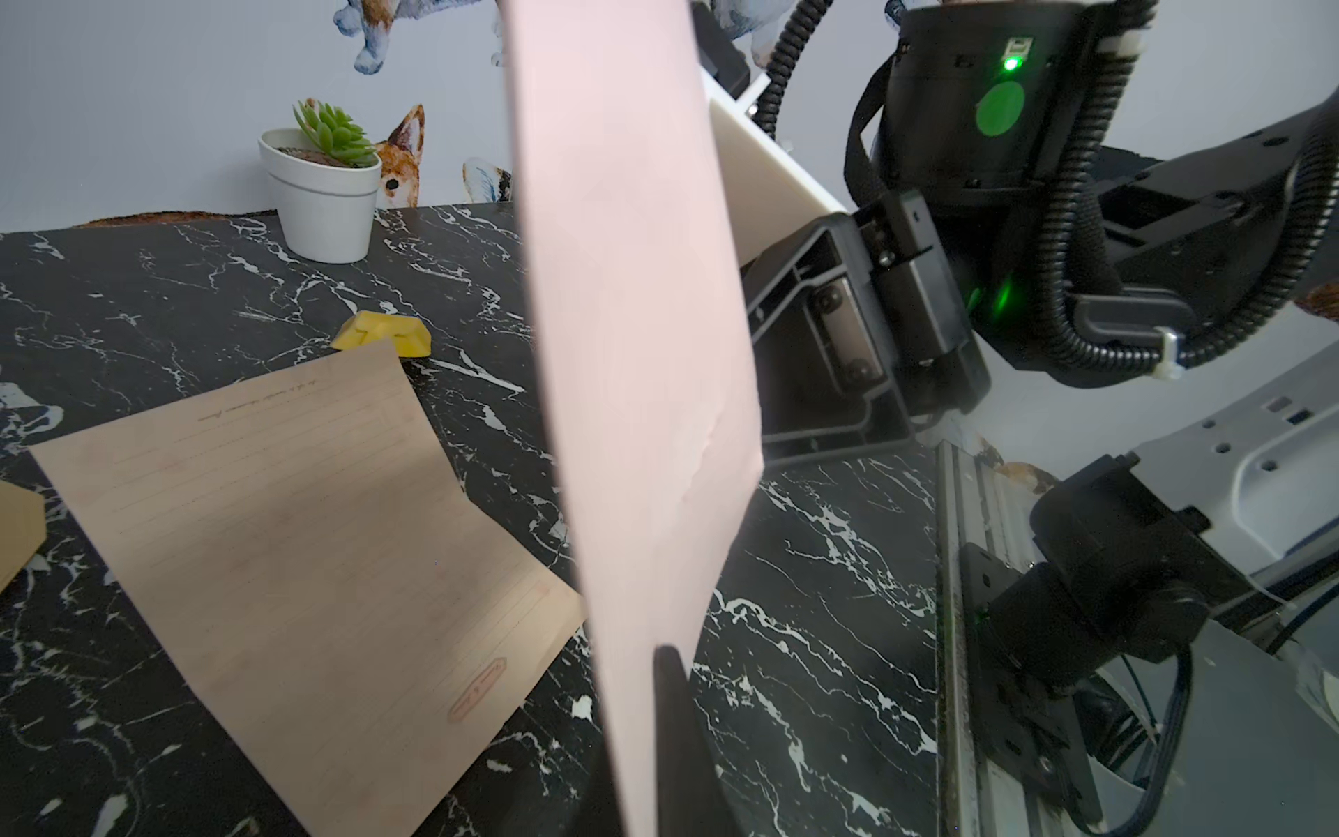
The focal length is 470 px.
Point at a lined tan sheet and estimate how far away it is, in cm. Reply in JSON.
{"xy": [356, 617], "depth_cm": 22.6}
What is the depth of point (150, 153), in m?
0.399
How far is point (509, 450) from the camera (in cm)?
34.1
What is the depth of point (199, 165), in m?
0.430
